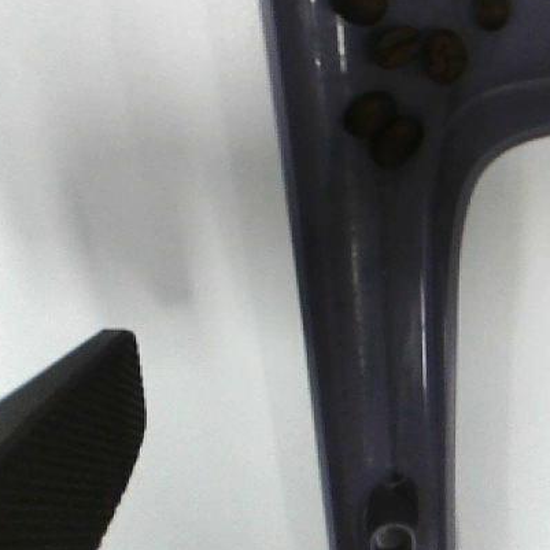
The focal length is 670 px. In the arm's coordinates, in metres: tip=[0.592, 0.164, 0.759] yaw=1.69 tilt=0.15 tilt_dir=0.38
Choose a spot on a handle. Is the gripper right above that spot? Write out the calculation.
Handle: at (375, 350)
Where the gripper would land: (362, 249)
Gap right in the picture: about 0.004 m
Gap up in the picture: about -0.028 m
Picture right, in the arm's axes = (cos(yaw), sin(yaw)) = (cos(1.69), sin(1.69)) = (-0.119, 0.993)
Picture up, in the arm's axes = (-sin(yaw), cos(yaw)) = (-0.993, -0.119)
Move = gap right * picture right + gap up * picture up = 0.004 * (-0.119, 0.993) + (-0.028) * (-0.993, -0.119) = (0.027, 0.007) m
New position = tip + move = (0.592, 0.164) + (0.027, 0.007) = (0.619, 0.171) m
Distance to move = sqrt(0.027^2 + 0.007^2) = 0.028 m
Lined up (within 0.02 m)? 0.028 >= 0.02, so no
